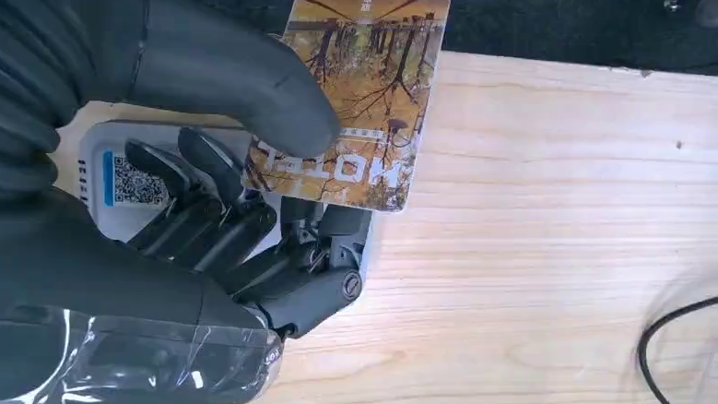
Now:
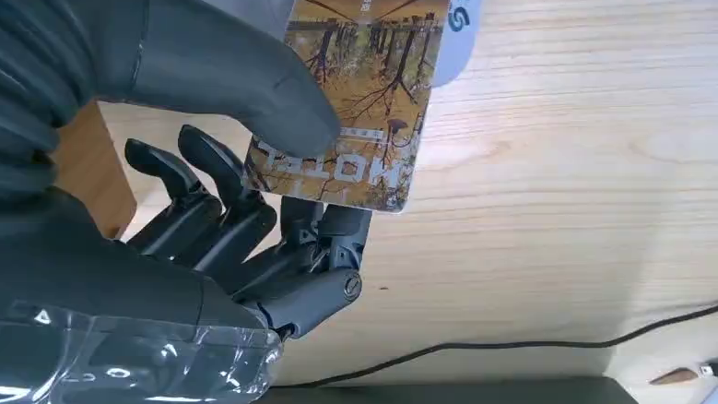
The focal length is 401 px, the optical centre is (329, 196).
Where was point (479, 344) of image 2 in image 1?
out of view
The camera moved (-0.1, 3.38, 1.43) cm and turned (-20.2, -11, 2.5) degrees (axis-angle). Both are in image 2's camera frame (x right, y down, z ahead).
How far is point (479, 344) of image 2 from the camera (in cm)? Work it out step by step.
Match in image 1: out of view, so can't triangulate
Depth ≈ 33.3 cm
